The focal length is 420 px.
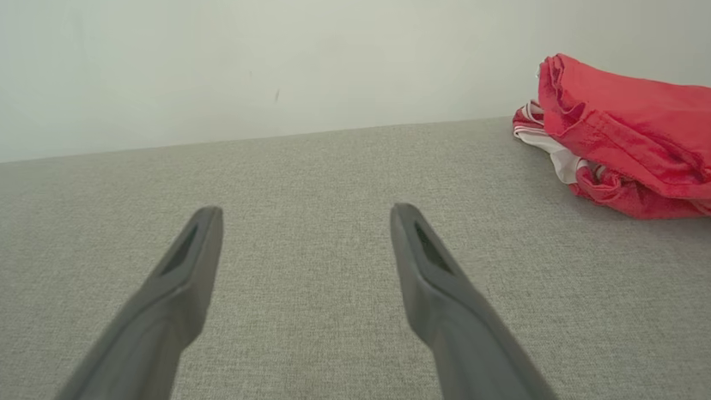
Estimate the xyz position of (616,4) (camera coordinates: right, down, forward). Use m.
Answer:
(0.337, -0.253, 0.562)

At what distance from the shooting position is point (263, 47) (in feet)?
1.921

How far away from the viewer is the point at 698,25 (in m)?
0.576

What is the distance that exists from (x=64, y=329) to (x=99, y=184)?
192 millimetres

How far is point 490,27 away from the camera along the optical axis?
1.889 ft

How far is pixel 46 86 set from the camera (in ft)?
1.997

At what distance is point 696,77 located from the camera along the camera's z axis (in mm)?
610

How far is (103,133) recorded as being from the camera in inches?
25.54

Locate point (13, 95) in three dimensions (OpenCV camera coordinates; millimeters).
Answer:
(-545, -167, 615)

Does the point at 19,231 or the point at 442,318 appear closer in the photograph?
the point at 442,318

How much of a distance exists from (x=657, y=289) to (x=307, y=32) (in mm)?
495

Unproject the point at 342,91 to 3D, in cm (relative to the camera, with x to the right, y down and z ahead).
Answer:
(-2.1, -16.0, 61.9)

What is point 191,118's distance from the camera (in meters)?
0.638

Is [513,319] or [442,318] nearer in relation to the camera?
[442,318]

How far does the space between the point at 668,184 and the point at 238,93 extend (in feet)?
1.741

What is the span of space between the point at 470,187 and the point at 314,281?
15.2 centimetres

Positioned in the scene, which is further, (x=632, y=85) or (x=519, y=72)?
(x=519, y=72)

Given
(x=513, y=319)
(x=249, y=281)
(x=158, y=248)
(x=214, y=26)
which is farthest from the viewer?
(x=214, y=26)

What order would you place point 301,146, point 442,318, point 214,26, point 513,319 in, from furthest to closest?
1. point 214,26
2. point 301,146
3. point 513,319
4. point 442,318

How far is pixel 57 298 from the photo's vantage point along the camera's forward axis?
26.1 centimetres

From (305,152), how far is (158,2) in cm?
33.7

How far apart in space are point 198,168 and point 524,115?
1.082 feet

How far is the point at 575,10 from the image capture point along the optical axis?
1.860ft
